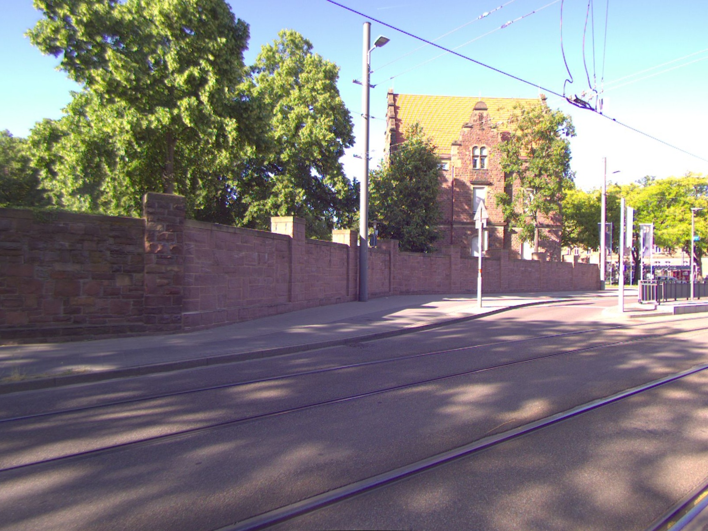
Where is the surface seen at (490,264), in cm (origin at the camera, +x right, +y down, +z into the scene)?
(852, -3, 2680)

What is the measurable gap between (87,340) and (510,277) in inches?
988

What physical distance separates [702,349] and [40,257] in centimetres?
1260

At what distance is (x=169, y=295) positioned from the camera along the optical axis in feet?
29.8

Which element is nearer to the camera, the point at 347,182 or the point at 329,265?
the point at 329,265

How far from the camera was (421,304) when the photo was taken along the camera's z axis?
15825mm

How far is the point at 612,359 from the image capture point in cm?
729

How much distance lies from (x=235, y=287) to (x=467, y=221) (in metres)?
35.6

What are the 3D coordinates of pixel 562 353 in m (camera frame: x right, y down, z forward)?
(3.83, 1.56, 7.87)

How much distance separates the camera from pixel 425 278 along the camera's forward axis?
75.2 feet

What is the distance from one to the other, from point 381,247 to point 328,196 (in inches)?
642

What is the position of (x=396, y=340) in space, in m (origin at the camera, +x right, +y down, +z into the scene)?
(0.90, 1.52, 9.20)

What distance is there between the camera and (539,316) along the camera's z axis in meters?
13.5

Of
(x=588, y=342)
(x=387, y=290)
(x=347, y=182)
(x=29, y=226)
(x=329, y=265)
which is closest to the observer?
(x=29, y=226)

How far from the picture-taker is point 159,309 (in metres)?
8.99

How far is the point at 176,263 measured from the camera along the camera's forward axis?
30.0 ft

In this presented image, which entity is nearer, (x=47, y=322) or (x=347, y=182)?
(x=47, y=322)

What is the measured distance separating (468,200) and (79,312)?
128ft

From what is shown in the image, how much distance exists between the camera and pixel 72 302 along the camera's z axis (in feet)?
27.2

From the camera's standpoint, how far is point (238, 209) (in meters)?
36.4

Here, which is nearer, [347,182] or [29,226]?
[29,226]

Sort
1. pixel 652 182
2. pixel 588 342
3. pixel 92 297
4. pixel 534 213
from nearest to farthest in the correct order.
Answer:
pixel 92 297, pixel 588 342, pixel 534 213, pixel 652 182

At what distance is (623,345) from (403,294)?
11952mm
